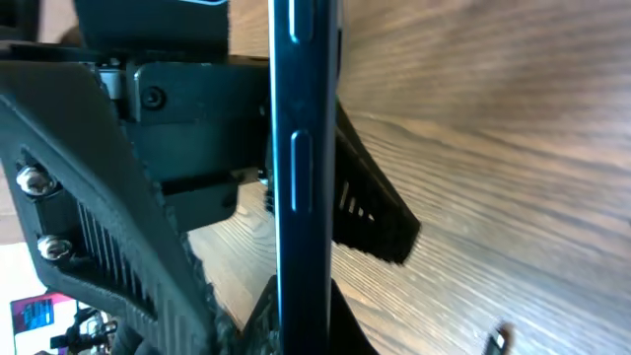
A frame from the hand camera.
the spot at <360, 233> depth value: 10.6 cm
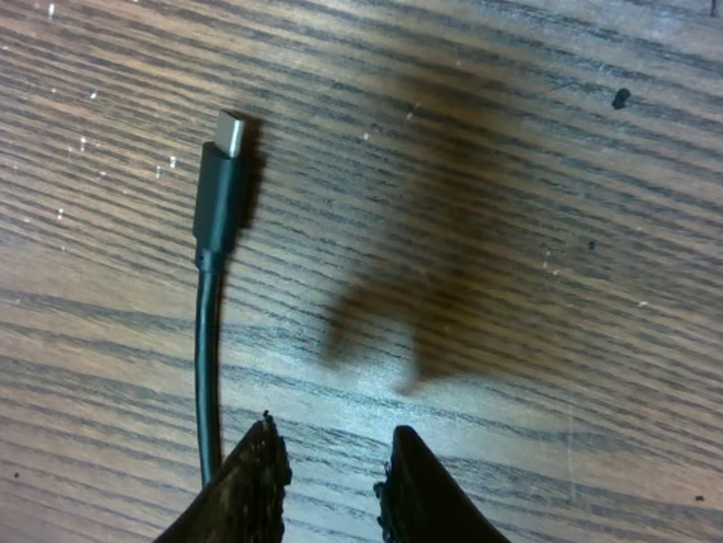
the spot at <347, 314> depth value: 10.9 cm
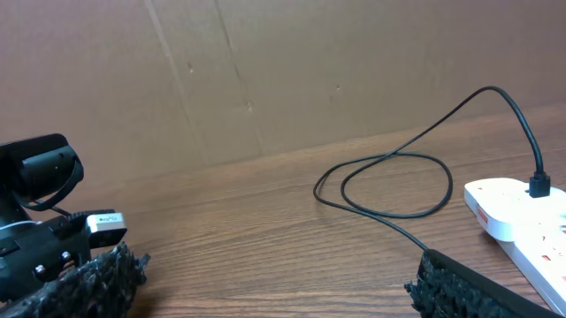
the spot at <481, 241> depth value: 29.9 cm
